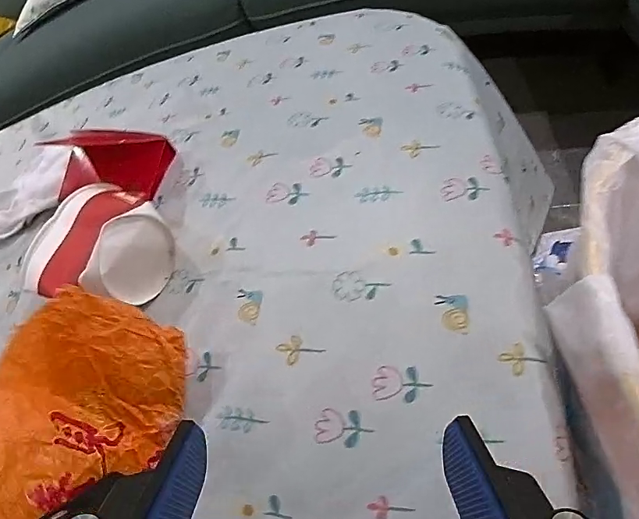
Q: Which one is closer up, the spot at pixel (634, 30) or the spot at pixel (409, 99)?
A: Going with the spot at pixel (409, 99).
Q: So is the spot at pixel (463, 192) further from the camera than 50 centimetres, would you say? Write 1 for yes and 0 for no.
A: 0
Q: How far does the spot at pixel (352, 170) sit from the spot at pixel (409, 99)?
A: Estimated: 7.1 centimetres.
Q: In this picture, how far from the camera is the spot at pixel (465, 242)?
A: 22.3 centimetres, roughly.
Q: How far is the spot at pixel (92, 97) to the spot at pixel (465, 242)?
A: Close to 41.4 centimetres.
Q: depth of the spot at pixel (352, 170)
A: The camera is 27.2 centimetres from the spot at pixel (352, 170).
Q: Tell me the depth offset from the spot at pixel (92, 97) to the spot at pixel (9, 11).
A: 71.7 centimetres more distance.
